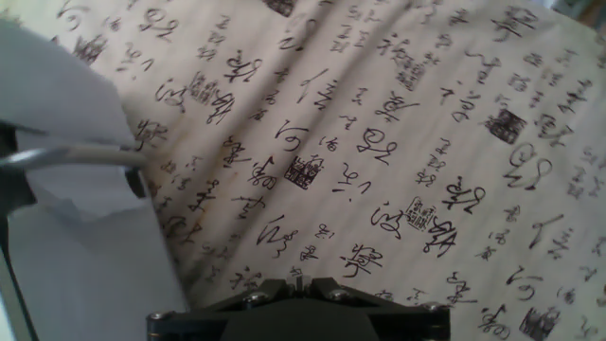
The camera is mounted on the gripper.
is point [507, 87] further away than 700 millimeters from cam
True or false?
false

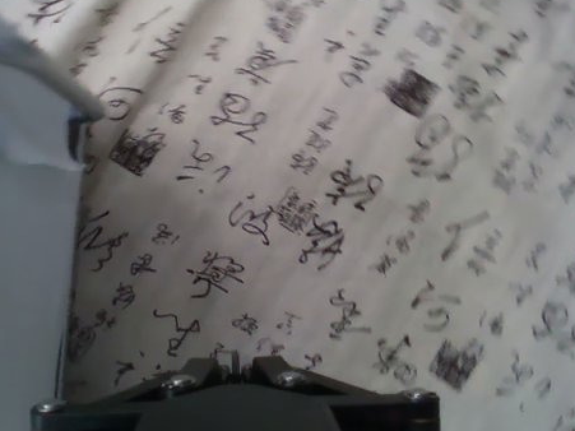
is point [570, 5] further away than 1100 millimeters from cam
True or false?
false

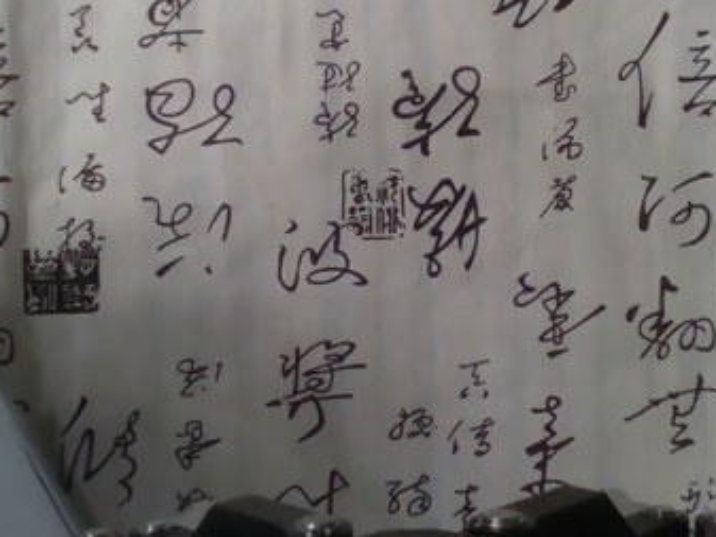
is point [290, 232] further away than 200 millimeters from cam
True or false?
true

